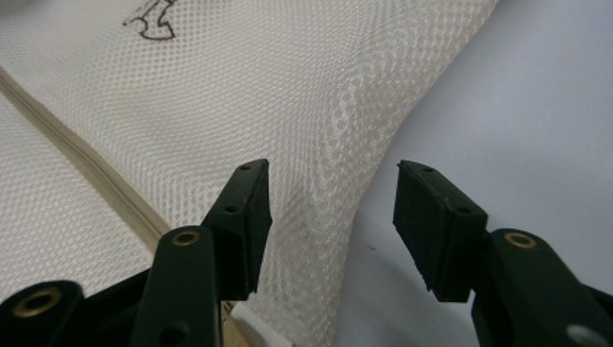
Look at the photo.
Operator: Is it the zipper near <80, 166> or the spot at <214, 223> that's closer to the camera?
Robot: the spot at <214, 223>
Operator: How far is the spot at <133, 22> from me, looking through this camera?
Robot: 21.8 centimetres
Operator: Is the spot at <485, 326> located more distant from the camera compared to the spot at <123, 49>?
Robot: no
Operator: Report the point-to-point distance between the zipper near <80, 166> and the spot at <104, 302>.
Robot: 15.6 centimetres
Operator: From the camera, how far is the spot at <172, 94>?
Robot: 19.1 centimetres
Operator: How far are the spot at <161, 148> and the spot at <133, 22> from each other?
Robot: 10.8 centimetres
Operator: How far does the spot at <172, 94> sit from the spot at <214, 223>?
Robot: 14.4 centimetres
